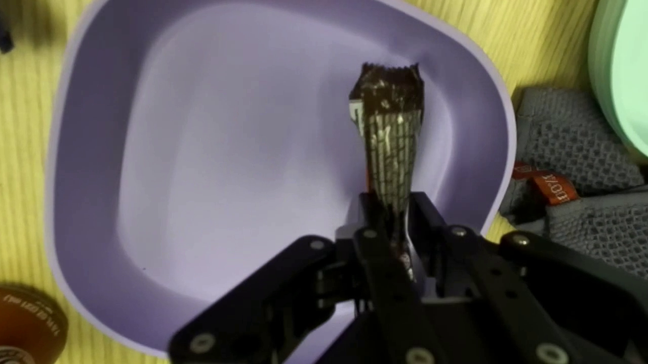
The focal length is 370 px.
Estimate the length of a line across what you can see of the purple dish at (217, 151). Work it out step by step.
Actual size ≈ 18.8 cm
Edges: (45, 178), (507, 178)
Size in the image = 507 − 45 = 462 px
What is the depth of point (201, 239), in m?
0.189
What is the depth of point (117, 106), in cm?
15.5
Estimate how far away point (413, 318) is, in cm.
7.9
